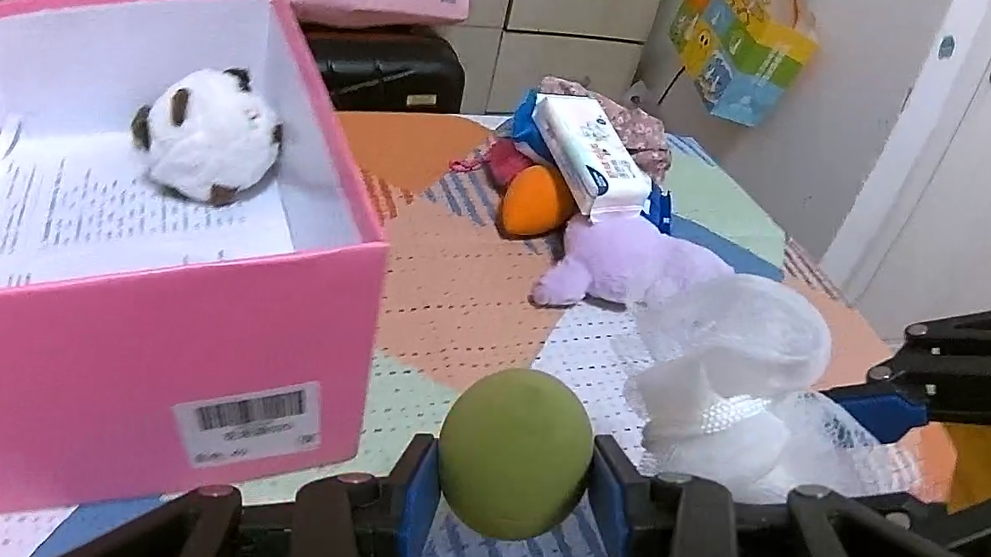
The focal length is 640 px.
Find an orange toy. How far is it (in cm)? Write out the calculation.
Position in the image: (536, 204)
Edge pixels: (518, 174), (545, 232)
Apparent span = √((545 − 518)² + (232 − 174)²) = 64 px
Actual span ≈ 3.8 cm
Distance from the camera = focal length × actual span ÷ apparent span = 640 × 3.8 ÷ 64 = 38.0 cm
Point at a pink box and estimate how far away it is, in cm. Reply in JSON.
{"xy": [40, 331], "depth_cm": 13.6}
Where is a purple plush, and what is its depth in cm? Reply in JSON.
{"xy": [626, 262], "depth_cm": 33.1}
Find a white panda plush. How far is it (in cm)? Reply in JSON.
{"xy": [210, 135], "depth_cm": 29.8}
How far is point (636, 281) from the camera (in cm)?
33.2
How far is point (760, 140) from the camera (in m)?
1.00
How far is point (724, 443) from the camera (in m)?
0.14
